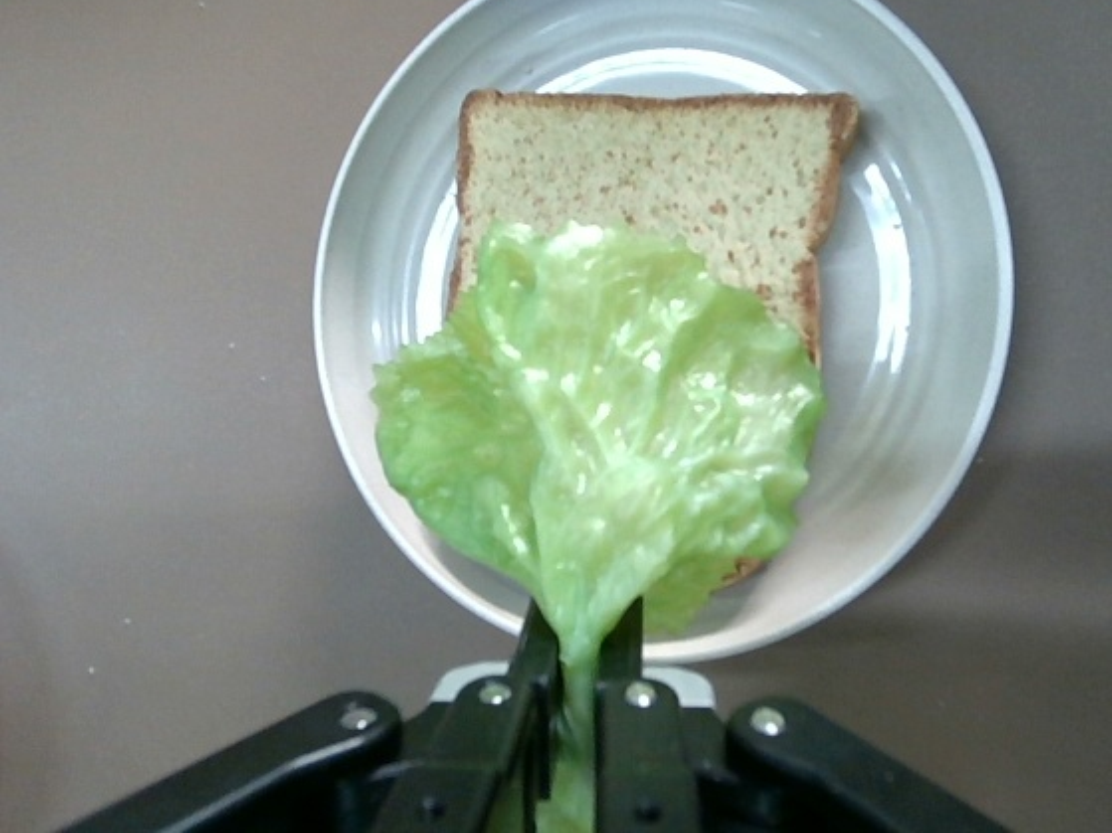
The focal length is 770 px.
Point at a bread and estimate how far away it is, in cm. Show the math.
Pixel: (731, 171)
Opposite edges: (458, 165), (829, 226)
Size in pixels = √((829 − 458)² + (226 − 165)²) = 376 px
Real size ≈ 10.7 cm
Depth = focal length × real size / size in pixels = 770 × 10.7 / 376 = 21.9 cm
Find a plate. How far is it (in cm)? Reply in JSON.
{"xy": [683, 12], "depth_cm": 21.7}
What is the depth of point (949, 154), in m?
0.190
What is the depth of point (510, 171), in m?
0.219
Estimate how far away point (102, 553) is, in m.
0.298
